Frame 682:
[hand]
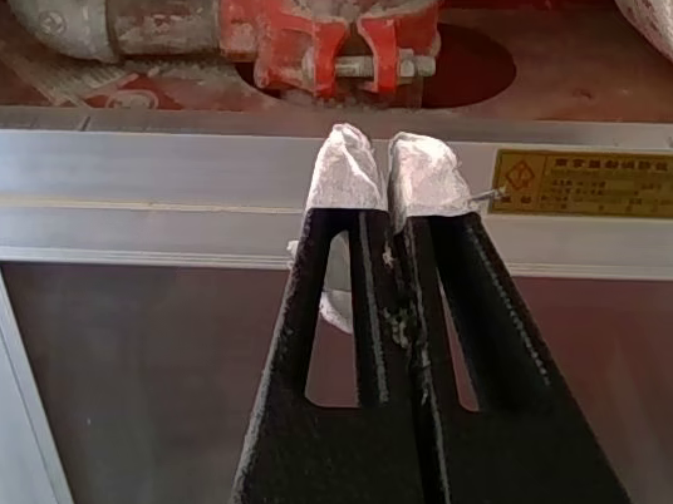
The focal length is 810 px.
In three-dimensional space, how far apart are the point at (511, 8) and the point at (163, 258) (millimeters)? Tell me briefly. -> Roughly 254 millimetres in a straight line.
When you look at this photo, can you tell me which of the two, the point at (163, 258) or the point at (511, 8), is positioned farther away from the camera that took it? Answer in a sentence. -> It's the point at (511, 8).
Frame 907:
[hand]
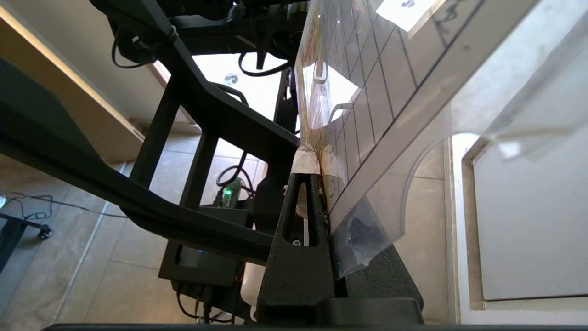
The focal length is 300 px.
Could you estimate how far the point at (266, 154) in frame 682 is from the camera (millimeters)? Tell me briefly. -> Roughly 350 millimetres from the viewpoint.
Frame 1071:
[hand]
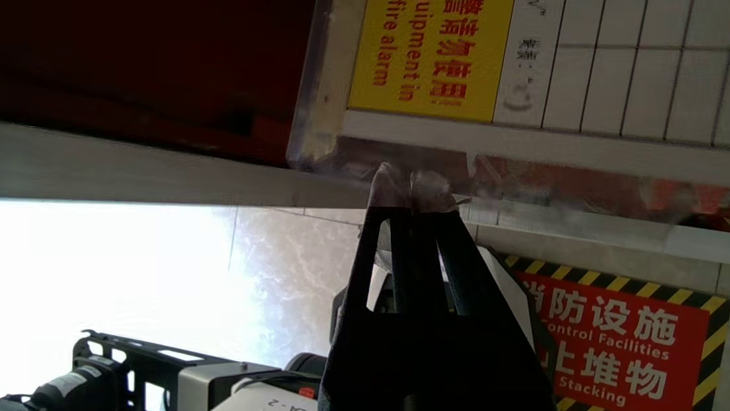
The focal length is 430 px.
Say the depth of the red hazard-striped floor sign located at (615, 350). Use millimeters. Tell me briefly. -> 1097 millimetres.
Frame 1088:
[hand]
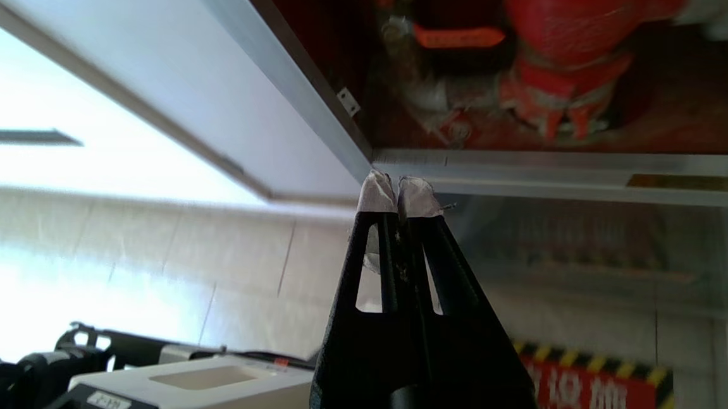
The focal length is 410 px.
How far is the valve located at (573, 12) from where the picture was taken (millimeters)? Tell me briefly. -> Approximately 272 millimetres.
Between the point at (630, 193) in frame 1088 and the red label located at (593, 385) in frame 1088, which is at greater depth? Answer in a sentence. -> The red label located at (593, 385) in frame 1088 sits farther back.
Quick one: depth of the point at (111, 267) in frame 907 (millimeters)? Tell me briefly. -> About 1344 millimetres.
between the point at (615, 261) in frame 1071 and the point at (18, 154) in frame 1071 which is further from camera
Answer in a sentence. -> The point at (615, 261) in frame 1071 sits farther back.
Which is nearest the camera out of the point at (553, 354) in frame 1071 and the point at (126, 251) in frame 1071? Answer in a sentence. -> The point at (553, 354) in frame 1071 is in front.
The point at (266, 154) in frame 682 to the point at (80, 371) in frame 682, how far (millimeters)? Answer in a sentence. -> My estimate is 182 millimetres.
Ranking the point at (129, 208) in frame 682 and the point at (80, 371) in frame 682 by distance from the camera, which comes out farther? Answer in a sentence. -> I'd go with the point at (80, 371) in frame 682.
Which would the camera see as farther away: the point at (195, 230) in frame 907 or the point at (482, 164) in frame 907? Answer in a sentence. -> The more distant is the point at (482, 164) in frame 907.
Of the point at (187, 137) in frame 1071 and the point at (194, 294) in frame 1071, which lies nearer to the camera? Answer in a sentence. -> It's the point at (187, 137) in frame 1071.
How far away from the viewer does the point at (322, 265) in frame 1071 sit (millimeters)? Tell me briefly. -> 1567 millimetres, roughly.
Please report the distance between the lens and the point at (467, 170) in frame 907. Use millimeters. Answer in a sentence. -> I'd estimate 1210 millimetres.
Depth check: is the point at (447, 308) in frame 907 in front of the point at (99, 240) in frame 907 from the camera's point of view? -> yep
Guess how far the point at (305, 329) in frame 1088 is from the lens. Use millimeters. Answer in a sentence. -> It's about 1556 millimetres away.
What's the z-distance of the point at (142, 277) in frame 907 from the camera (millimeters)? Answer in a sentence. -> It's 1288 millimetres away.
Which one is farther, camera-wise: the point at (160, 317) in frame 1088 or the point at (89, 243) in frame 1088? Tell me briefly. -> The point at (89, 243) in frame 1088.
